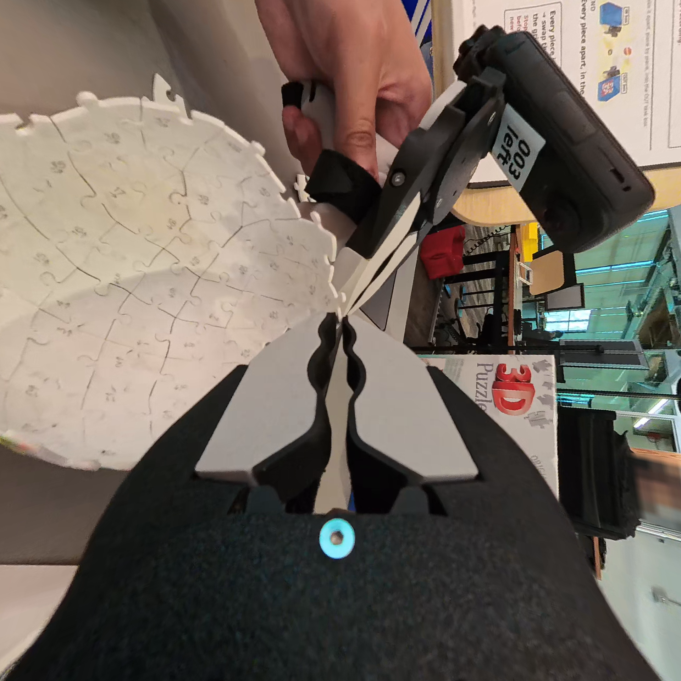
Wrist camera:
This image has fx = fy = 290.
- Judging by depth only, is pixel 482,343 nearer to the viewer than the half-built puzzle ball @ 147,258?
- no
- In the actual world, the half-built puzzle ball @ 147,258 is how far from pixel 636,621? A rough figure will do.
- Around 705 cm, point to point.
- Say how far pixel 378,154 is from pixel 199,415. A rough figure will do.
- Straight line: 16 cm.
